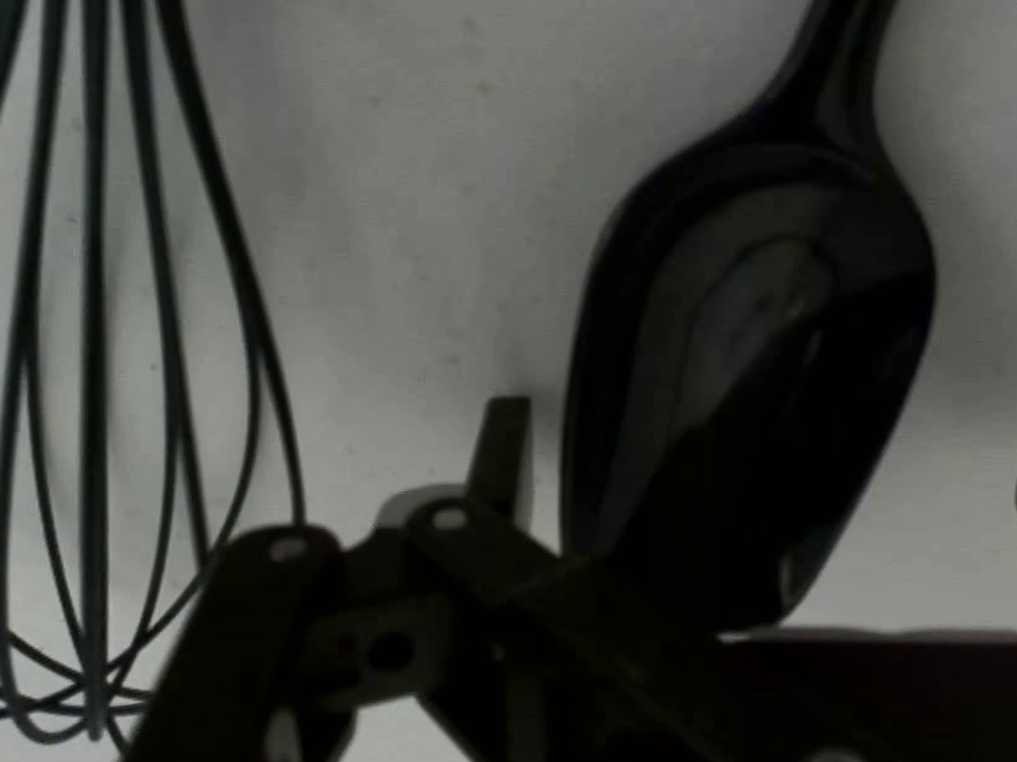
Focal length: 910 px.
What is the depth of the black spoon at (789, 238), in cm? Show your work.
True size ≈ 4.5 cm
Endpoints: (643, 182), (933, 295)
Size in the image = √((933 - 643)² + (295 - 182)²) = 311 px
Depth = focal length · true size / size in the image = 910 · 4.5 / 311 = 13.2 cm
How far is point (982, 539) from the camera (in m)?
0.188
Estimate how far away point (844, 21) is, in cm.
11.8
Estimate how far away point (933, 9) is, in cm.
12.4
